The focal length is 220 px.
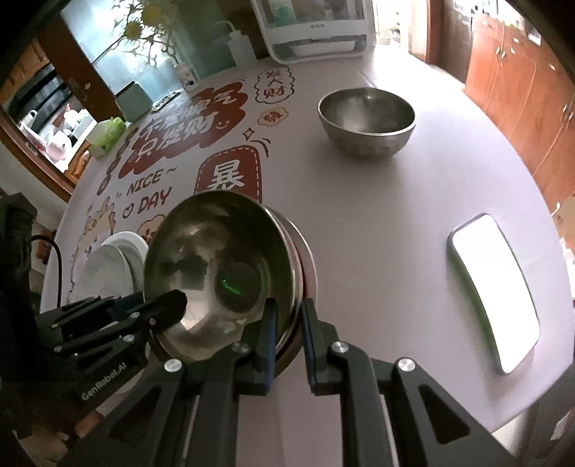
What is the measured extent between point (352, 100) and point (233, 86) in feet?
1.167

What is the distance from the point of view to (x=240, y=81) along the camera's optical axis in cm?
42.1

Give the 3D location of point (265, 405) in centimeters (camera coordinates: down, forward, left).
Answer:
(13.5, 15.1, 1.9)

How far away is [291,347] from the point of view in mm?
116

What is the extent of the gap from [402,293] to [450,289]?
5.0 cm

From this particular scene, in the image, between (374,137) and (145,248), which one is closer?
(374,137)

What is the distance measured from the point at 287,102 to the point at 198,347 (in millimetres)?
376

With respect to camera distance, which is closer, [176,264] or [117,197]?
[176,264]

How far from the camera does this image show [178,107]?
0.439 metres

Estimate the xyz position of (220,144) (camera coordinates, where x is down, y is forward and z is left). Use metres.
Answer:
(-0.162, 0.305, 0.107)

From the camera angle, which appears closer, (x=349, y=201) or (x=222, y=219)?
(x=222, y=219)

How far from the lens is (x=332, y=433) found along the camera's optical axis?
0.425 ft

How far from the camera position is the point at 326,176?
0.233 metres

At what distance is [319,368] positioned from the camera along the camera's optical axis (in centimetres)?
7.1

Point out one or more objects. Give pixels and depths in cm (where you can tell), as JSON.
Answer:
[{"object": "phone", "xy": [492, 291]}, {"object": "table", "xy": [377, 223], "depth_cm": 19.7}]

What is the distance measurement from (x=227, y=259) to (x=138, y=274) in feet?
0.459

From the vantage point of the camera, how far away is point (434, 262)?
0.555ft

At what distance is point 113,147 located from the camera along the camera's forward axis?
48.1 cm
